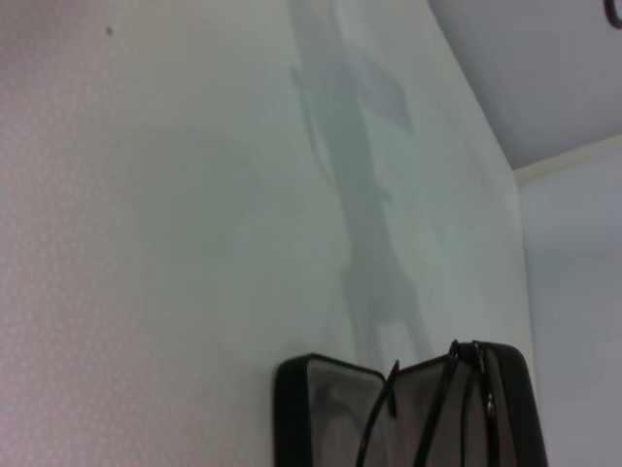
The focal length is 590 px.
Find the distance between pixel (534, 227) and the camera. Measure in inches. No need to be exact.
=> about 25 in
Find the distance between pixel (490, 68) and the camera. Measure in inches. No need to be exact.
=> about 25 in
What's the distance from my viewpoint to pixel (547, 259)? Measure in inches. No need to be exact.
=> about 23 in
What distance is pixel (373, 99) from the camera at? Measure in inches. No need to be exact.
=> about 15 in
What is the distance between the camera and pixel (372, 177)? Measure in inches. No need to be exact.
=> about 14 in
How far is pixel (549, 111) from where the picture was taken? Measure in inches. No need to be exact.
=> about 26 in
